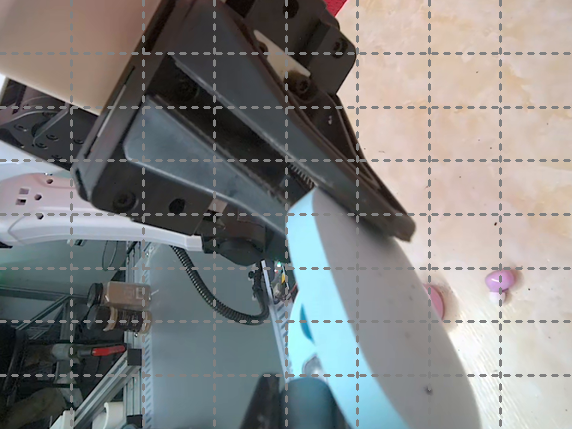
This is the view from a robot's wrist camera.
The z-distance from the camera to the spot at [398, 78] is 18.0 inches.
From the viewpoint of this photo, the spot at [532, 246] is 12.4 inches away.
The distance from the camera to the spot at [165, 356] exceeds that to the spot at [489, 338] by 16.5 inches.
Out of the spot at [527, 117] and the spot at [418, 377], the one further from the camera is the spot at [527, 117].
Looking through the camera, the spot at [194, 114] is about 4.3 inches away.
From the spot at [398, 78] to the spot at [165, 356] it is 23.2 inches.
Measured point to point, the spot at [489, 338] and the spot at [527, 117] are 6.9 inches apart.
